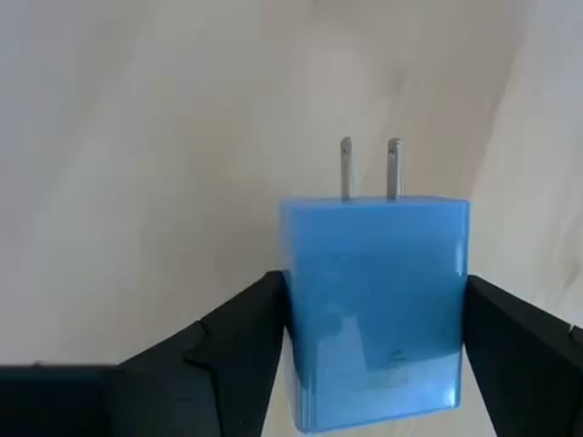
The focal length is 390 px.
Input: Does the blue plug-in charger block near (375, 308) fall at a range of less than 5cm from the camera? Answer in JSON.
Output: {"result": false}
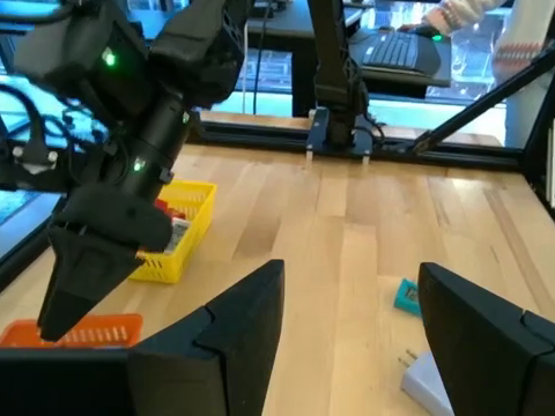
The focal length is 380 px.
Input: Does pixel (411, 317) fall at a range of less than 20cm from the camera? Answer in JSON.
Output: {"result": false}
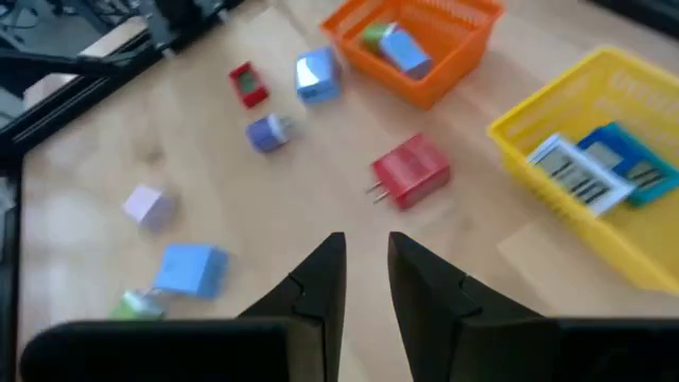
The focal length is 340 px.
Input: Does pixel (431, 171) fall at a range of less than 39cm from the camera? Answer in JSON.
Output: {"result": true}
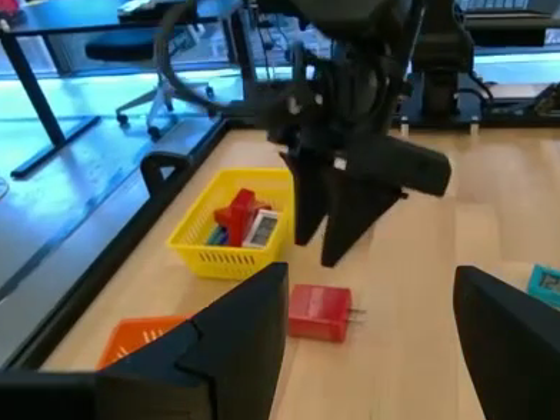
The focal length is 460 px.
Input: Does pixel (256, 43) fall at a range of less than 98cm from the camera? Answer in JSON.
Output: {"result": false}
